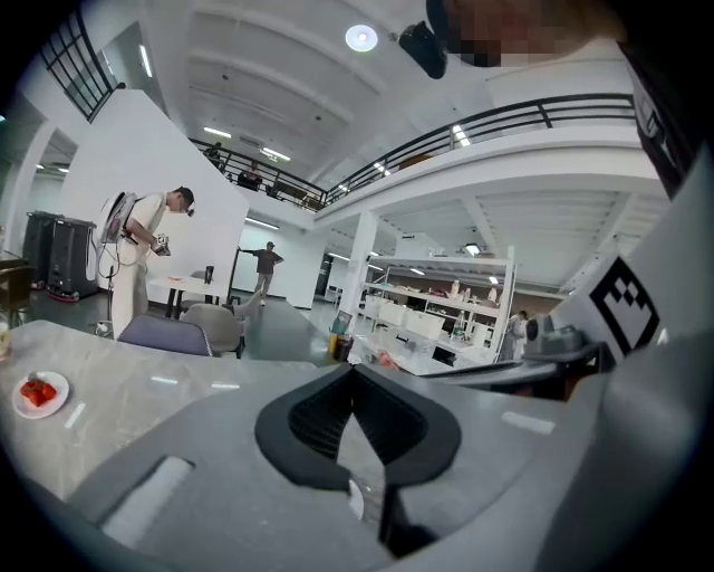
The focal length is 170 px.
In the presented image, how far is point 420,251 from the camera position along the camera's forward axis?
1.928 m

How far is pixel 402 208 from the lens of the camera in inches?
91.40

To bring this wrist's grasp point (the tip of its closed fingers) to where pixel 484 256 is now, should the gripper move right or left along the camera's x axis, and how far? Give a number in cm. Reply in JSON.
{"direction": "right", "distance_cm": 121.0}

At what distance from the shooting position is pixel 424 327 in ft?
5.276

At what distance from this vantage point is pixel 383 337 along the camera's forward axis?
2281mm

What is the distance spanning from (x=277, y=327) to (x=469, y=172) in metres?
3.788

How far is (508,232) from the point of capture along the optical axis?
2.365 m

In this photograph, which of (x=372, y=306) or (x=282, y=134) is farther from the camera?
(x=282, y=134)

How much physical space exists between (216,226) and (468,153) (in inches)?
135.23

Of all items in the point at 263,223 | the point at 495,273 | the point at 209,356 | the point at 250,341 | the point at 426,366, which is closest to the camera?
the point at 209,356

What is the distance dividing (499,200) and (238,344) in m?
3.337

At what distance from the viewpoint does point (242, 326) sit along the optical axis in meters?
1.117

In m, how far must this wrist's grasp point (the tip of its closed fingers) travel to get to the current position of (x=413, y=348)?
2.113

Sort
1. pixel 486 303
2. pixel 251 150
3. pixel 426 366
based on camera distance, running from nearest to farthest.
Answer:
1. pixel 486 303
2. pixel 426 366
3. pixel 251 150

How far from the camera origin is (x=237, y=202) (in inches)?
88.50

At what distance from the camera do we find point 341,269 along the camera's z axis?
23.202 feet

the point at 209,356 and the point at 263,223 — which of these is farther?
the point at 263,223

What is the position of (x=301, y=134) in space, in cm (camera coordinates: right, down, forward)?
(-196.8, -553.2, 486.2)

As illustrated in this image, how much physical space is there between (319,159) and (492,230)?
6.613 metres

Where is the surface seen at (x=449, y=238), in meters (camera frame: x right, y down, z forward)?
(2.155, -1.054, 3.515)

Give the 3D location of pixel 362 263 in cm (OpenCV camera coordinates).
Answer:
(10.7, -33.4, 262.2)

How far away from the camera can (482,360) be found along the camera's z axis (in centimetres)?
112.4

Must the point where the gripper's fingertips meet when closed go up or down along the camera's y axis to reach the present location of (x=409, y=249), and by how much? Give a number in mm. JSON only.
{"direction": "up", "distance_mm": 486}

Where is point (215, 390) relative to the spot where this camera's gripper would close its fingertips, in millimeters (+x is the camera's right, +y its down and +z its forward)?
(-384, 234, 224)

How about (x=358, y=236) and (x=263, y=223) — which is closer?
(x=358, y=236)

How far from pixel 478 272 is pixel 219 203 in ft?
12.301

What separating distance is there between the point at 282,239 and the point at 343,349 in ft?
14.921
